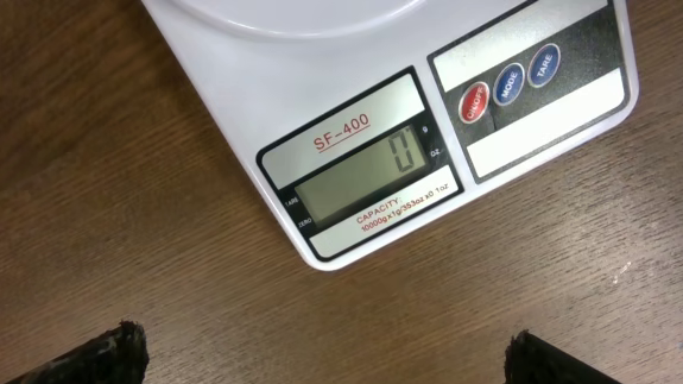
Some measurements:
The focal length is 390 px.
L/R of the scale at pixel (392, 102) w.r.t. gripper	Right.
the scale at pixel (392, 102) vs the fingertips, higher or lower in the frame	Higher.
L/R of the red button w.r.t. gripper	Right.
